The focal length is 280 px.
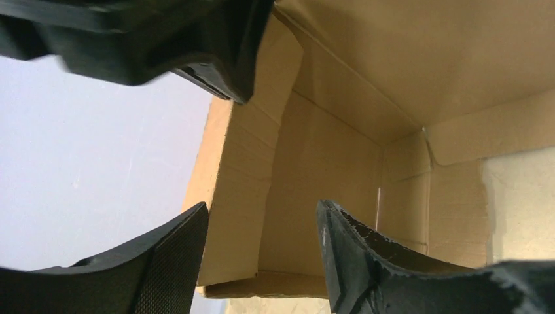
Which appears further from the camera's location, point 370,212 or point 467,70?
point 370,212

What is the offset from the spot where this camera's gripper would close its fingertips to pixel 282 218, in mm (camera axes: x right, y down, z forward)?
(8, 31, 115)

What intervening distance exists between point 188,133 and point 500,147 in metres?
0.47

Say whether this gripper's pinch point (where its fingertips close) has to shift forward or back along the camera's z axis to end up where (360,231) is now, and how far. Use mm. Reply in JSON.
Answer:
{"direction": "back", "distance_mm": 46}

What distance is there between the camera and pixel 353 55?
0.25m

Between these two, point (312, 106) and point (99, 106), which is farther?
point (99, 106)

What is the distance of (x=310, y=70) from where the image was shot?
0.26m

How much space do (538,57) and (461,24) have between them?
0.09 meters

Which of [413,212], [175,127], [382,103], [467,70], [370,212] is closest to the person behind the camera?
[467,70]

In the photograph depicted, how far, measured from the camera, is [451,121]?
0.34 meters

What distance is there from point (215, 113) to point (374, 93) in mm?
178

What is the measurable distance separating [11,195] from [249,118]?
1.366 ft

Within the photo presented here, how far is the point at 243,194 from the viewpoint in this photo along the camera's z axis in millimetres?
182

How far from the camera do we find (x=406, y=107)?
0.32 meters

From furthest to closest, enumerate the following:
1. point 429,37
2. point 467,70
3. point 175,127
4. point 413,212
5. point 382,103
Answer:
point 175,127, point 413,212, point 382,103, point 467,70, point 429,37

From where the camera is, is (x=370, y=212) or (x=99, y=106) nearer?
(x=370, y=212)

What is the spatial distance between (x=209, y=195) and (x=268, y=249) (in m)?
0.11

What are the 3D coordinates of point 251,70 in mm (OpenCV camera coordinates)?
(-16, -47, 148)

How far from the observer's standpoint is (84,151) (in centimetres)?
42.7

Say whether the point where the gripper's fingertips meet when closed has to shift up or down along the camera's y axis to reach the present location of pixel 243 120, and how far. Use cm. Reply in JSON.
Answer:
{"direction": "up", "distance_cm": 4.8}

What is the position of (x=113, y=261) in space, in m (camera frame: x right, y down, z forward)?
(-0.045, 0.027, 0.074)

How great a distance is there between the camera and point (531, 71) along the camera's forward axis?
25.4cm

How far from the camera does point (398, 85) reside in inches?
11.09

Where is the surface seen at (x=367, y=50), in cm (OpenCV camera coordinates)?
(7.4, -9.3, 24.0)

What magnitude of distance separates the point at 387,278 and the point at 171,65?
7.7cm

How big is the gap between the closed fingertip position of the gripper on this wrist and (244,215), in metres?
0.04

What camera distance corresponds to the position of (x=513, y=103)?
297 millimetres
